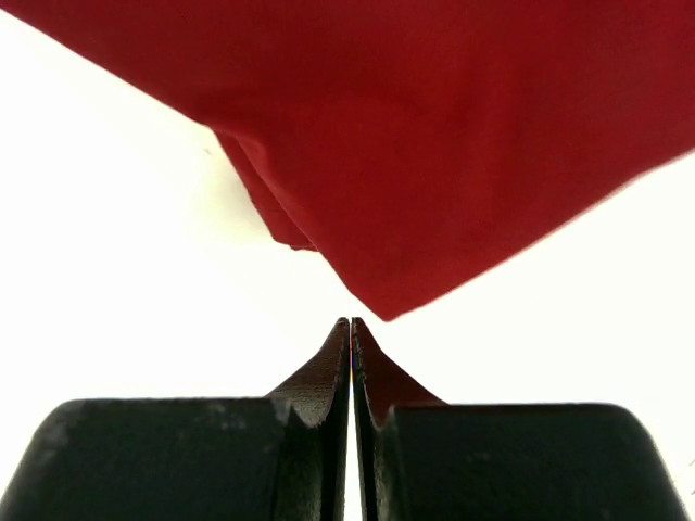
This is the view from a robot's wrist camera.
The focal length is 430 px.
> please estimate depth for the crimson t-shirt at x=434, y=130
15.6 cm
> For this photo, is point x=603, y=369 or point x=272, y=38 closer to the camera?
point x=272, y=38
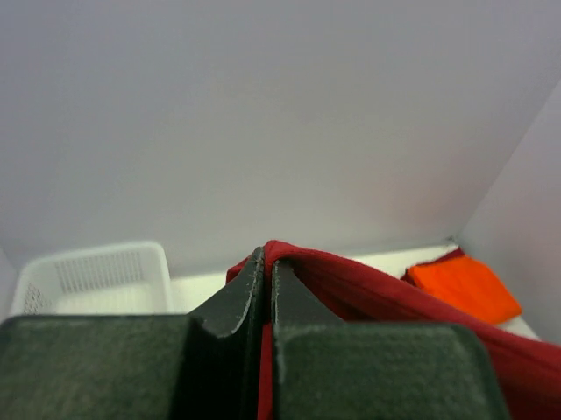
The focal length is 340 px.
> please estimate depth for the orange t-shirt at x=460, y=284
86.2 cm
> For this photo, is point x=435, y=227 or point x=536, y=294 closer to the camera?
point x=536, y=294
